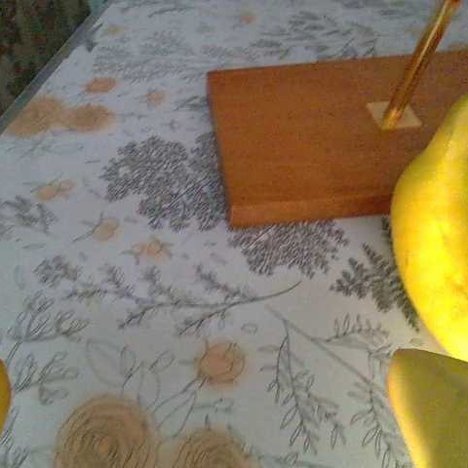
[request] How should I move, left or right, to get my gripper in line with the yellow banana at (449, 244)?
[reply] That's right.
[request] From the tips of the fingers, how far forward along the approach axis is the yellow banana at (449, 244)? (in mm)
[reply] Around 67mm forward.
